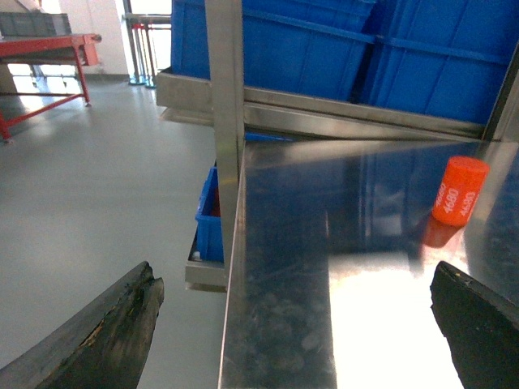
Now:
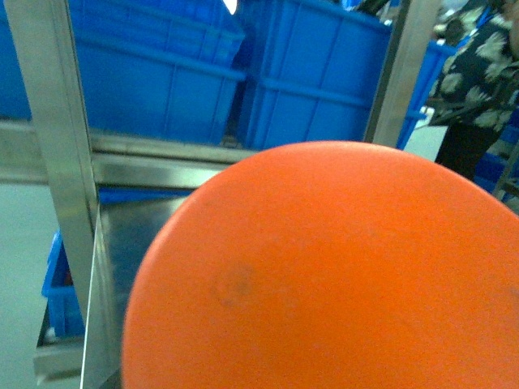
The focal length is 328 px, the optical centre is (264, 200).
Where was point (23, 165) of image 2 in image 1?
[197, 110]
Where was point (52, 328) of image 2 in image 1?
[198, 251]
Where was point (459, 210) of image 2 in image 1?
out of view
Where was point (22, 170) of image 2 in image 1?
[196, 113]
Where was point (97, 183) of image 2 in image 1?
[245, 125]
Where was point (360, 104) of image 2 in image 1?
[495, 61]
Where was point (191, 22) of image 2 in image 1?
out of view
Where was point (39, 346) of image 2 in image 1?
[189, 260]
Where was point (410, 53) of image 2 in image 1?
out of view
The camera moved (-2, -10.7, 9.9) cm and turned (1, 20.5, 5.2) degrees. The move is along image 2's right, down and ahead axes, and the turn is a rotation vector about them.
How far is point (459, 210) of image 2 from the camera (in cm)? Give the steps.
In image 1: out of view, so can't triangulate
Depth by eye ≈ 8.8 cm
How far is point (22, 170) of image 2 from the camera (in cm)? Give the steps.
In image 1: (196, 113)
Lens distortion: small
Corrected for the turn = (196, 113) rotated by (-1, -20.5, -5.2) degrees = (49, 119)
Shift in y = 119 − 170 = -51 px
Pixels from centre = 119 − 200 = -81 px
Depth = (focal length × move down − pixels from centre × move ahead) ÷ shift = (328 × (-10.7) − (-81) × 9.9) ÷ (-51) = (-3509.6 − (-801.9)) ÷ (-51) = -2707.7 ÷ (-51) = 53.1 cm
